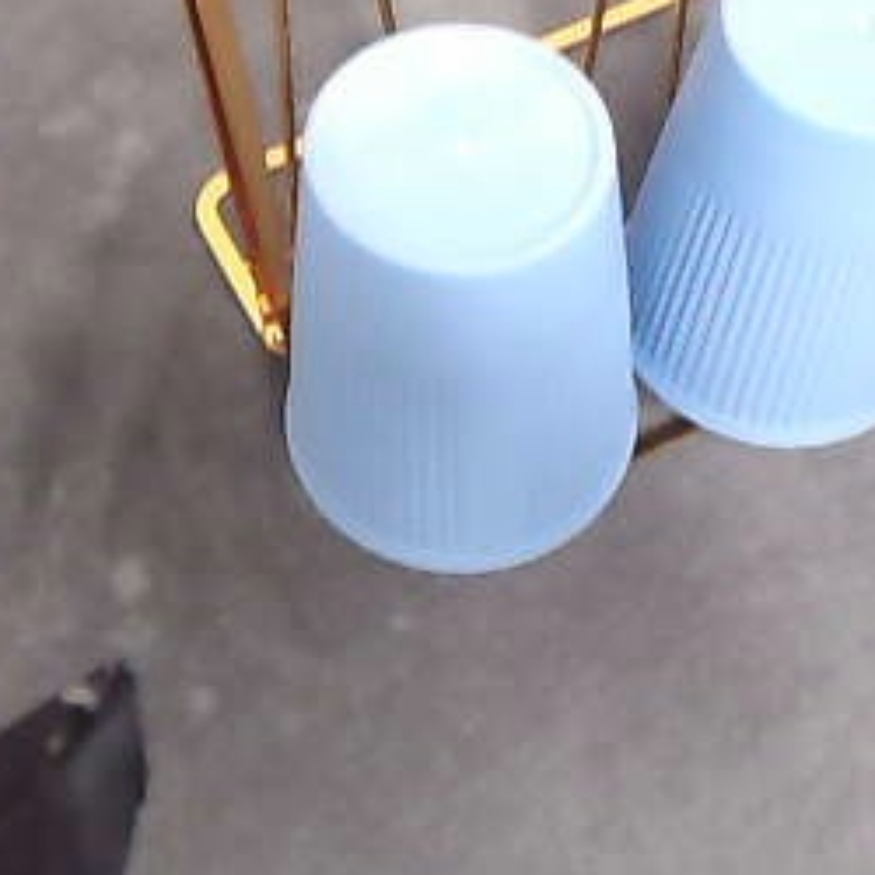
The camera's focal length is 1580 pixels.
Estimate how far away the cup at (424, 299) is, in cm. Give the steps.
Actual span ≈ 6.1 cm
Endpoints: (295, 299), (624, 299)
Span in pixels = 624 − 295 = 329 px
Depth = focal length × actual span / span in pixels = 1580 × 6.1 / 329 = 29.3 cm
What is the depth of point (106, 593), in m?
0.396
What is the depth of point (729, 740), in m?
0.392
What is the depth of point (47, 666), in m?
0.387
